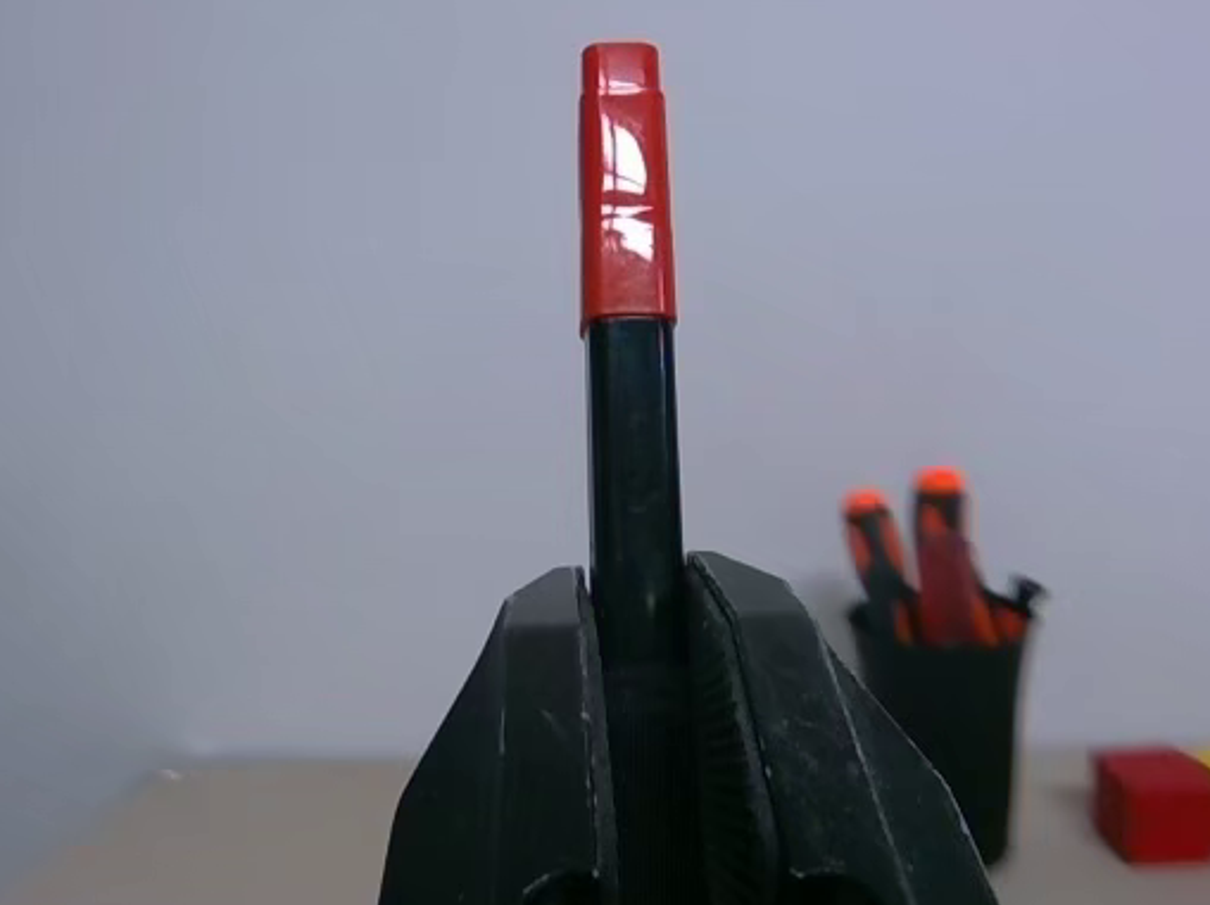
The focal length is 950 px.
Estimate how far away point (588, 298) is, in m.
0.106
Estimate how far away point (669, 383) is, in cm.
10.2
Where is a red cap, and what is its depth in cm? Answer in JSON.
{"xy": [624, 198], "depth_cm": 10.8}
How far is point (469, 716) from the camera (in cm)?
7.4
